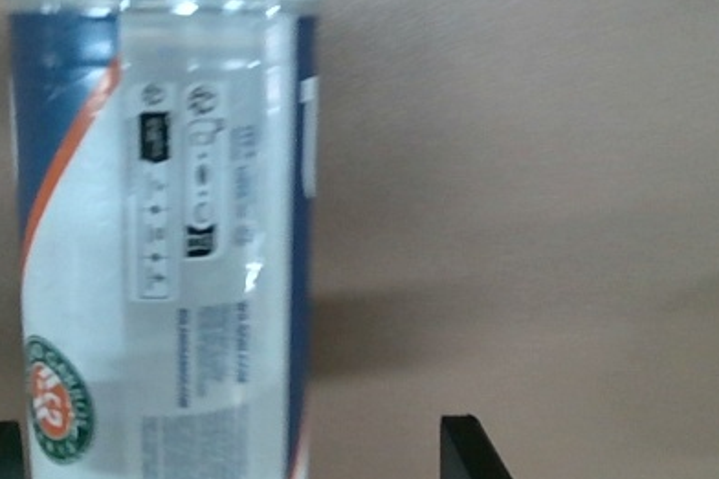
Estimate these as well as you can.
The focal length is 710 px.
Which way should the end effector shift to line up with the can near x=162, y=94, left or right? left
